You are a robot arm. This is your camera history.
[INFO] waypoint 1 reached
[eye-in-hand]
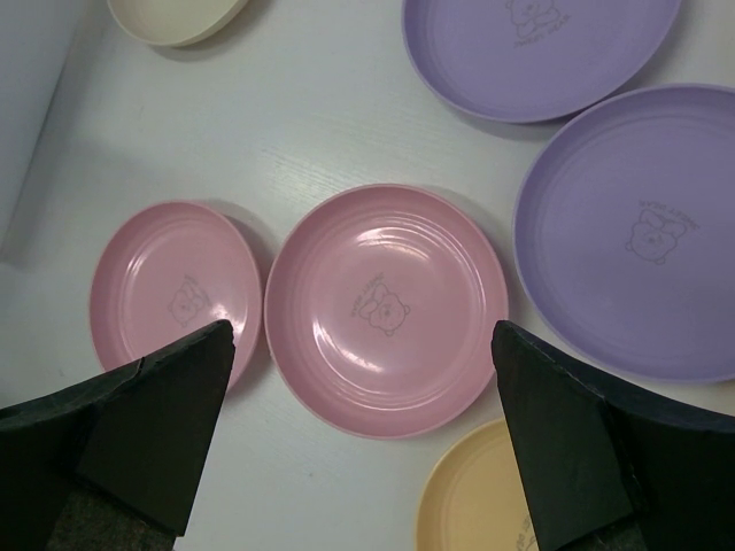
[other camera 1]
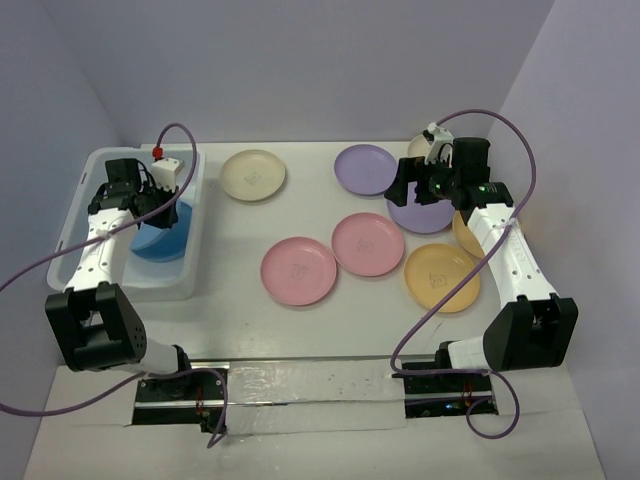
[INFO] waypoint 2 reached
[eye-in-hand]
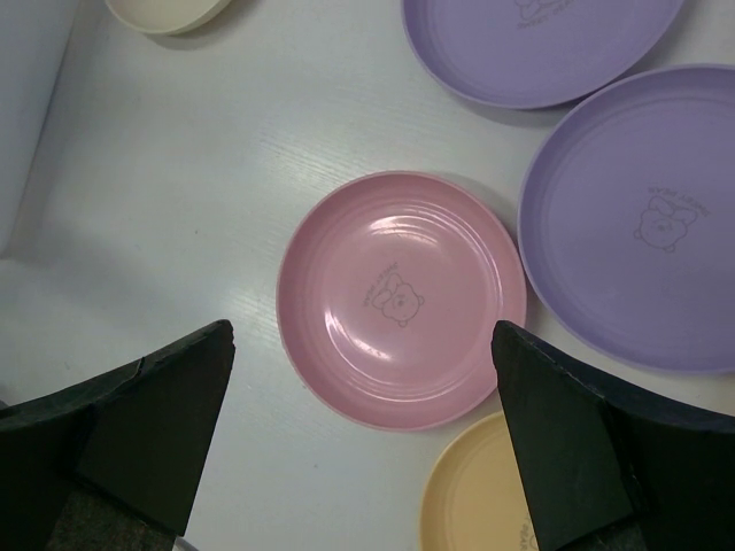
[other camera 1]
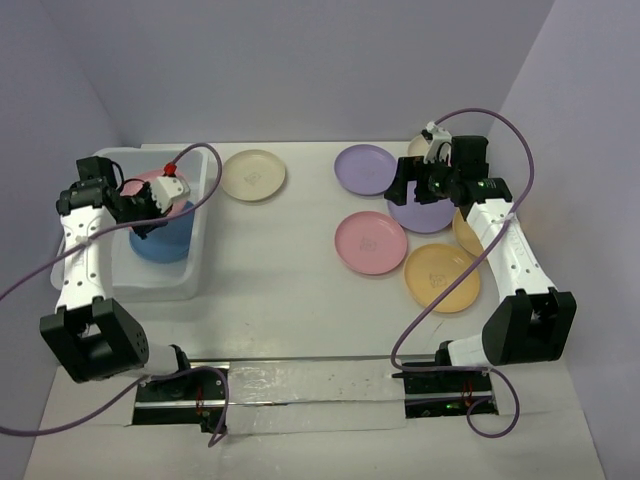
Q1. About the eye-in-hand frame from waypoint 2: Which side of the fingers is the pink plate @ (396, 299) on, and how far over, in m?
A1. Right: 0.020m.

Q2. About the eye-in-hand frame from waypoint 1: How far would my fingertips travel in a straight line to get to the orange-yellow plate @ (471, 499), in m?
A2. 0.255m.

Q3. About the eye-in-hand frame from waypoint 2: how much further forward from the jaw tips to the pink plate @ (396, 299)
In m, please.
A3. 0.137m.

